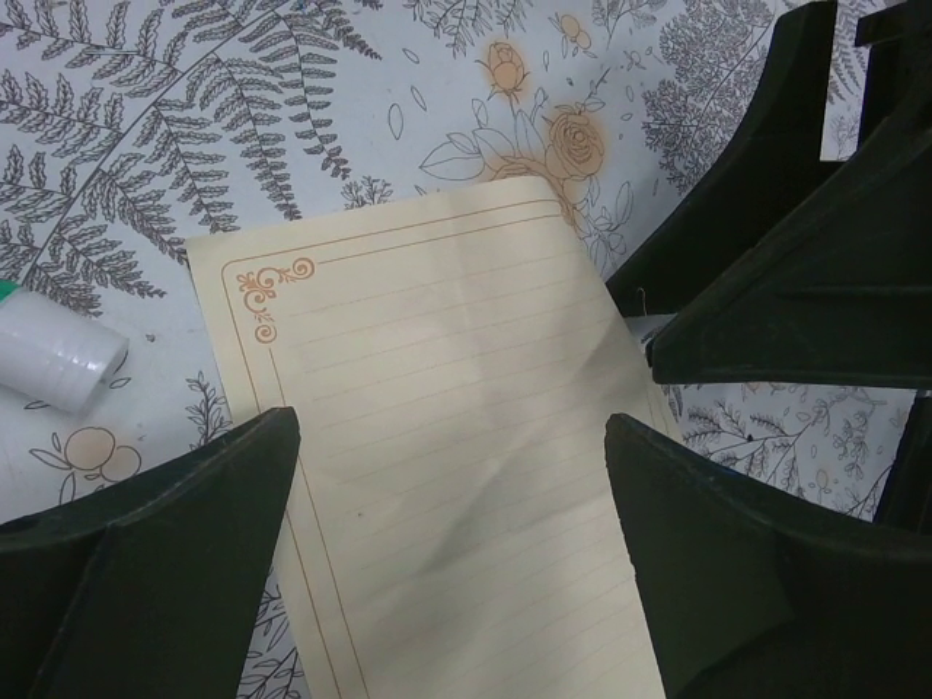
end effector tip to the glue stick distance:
88 mm
